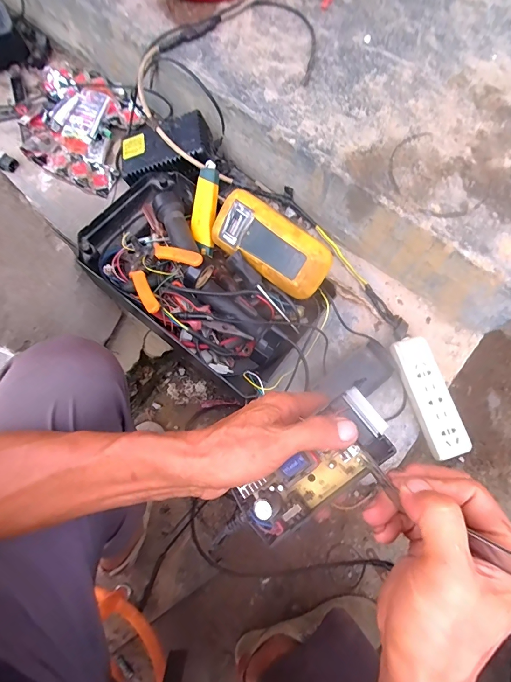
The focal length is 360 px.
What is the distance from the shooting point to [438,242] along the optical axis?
1.676 feet

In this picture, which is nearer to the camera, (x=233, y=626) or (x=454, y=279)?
(x=454, y=279)

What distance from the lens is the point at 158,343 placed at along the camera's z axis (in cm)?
71.9

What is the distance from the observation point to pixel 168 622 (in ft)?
2.222

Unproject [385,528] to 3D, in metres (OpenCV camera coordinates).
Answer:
(0.089, 0.129, 0.249)

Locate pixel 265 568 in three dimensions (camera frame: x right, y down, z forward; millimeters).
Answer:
(20, 441, 701)

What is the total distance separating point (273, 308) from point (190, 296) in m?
0.122

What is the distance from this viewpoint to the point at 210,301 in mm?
520

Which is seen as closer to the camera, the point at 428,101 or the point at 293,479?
the point at 293,479

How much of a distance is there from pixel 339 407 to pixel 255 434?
6.9 centimetres

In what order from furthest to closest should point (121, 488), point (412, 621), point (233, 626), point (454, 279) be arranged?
point (233, 626) → point (454, 279) → point (121, 488) → point (412, 621)

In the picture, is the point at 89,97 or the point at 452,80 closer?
the point at 452,80

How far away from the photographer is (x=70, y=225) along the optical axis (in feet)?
2.053

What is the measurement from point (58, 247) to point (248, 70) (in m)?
0.414

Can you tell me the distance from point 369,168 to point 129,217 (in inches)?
14.79

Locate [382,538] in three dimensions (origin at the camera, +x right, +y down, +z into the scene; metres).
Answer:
(0.086, 0.134, 0.247)

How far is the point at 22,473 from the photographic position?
27.8 centimetres

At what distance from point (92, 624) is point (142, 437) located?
0.867 feet

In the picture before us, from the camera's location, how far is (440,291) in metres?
0.575

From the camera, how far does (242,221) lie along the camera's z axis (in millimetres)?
509

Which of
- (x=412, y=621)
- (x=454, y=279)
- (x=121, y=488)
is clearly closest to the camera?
(x=412, y=621)

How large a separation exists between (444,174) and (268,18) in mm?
412

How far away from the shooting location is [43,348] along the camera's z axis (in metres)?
0.368
